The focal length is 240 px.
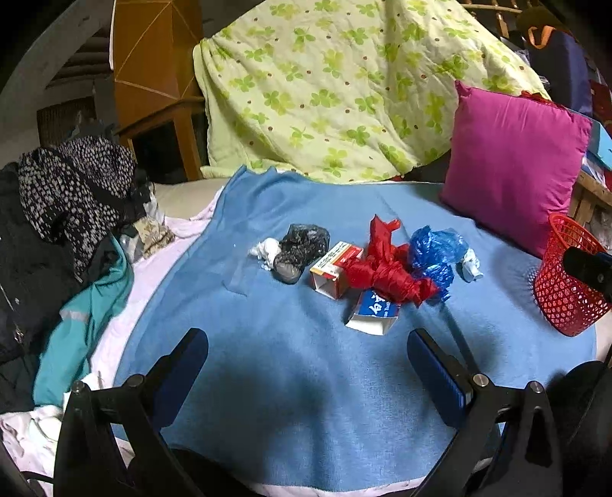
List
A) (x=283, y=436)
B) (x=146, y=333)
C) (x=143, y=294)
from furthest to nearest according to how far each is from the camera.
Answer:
(x=143, y=294), (x=146, y=333), (x=283, y=436)

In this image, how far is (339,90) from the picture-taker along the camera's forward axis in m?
0.82

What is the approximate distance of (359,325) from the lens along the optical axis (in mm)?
304

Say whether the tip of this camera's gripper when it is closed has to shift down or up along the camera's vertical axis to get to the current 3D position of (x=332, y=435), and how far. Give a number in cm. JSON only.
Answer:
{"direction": "down", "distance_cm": 14.9}

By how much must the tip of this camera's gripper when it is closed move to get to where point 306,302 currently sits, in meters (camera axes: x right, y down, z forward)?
(0.001, 0.028, 0.237)

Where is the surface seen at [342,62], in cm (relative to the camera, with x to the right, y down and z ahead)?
(16.4, -89.1, 75.2)

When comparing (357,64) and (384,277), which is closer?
(384,277)

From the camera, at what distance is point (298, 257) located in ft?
1.29

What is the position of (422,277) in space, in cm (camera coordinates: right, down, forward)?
(15.8, 2.0, 29.0)

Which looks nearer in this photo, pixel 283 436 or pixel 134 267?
pixel 283 436

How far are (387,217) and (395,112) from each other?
614 millimetres

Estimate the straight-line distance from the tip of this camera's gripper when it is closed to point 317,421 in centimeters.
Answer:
16.2

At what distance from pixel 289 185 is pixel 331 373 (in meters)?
0.59

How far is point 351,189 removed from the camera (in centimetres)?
72.4

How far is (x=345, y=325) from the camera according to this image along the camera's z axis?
1.031 feet

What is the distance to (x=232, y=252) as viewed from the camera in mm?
495

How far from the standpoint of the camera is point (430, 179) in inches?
33.72

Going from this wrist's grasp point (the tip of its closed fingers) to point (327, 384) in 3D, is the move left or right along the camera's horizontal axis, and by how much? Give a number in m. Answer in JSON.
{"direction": "right", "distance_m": 0.027}

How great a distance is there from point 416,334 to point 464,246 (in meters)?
0.25

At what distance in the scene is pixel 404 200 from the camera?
24.83 inches

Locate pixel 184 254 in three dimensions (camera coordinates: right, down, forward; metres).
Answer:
(-0.291, -0.021, 0.513)

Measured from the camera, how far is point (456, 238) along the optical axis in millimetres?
283

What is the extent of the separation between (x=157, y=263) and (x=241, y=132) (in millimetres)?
720

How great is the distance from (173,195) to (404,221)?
31.50 inches

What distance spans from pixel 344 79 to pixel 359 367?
1.09 m

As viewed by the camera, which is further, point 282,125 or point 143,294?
point 282,125

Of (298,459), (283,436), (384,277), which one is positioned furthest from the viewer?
(384,277)
